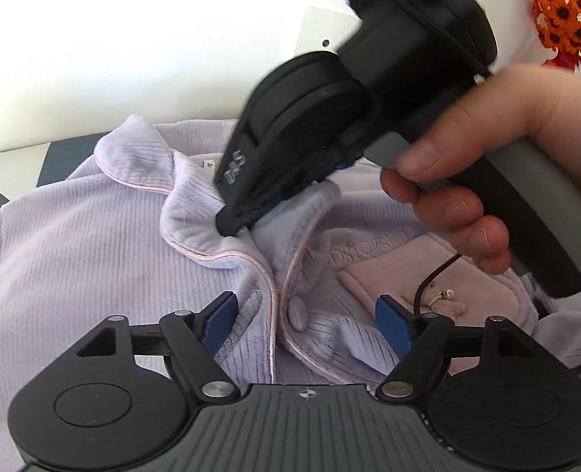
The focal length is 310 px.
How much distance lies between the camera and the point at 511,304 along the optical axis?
0.536 ft

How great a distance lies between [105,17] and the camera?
23.0 centimetres

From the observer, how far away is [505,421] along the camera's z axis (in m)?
0.04

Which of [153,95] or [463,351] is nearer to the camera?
[463,351]

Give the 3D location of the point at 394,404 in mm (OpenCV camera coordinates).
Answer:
(22, 37, 57)

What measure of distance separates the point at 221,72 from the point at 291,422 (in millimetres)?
385

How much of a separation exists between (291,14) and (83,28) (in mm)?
256

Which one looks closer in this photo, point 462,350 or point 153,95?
point 462,350

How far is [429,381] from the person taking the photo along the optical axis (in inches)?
2.44

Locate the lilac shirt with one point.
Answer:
(79, 269)

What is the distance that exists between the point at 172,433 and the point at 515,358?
0.277 feet

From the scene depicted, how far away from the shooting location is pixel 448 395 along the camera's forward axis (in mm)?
55

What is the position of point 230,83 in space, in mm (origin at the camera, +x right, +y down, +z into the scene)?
(-78, -195, 355)

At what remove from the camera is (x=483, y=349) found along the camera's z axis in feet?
0.23

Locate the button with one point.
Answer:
[297, 314]

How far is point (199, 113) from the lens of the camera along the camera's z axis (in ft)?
1.20

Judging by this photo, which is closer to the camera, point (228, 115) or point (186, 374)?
point (186, 374)

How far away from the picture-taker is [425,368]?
0.219 ft

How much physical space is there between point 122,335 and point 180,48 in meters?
0.34
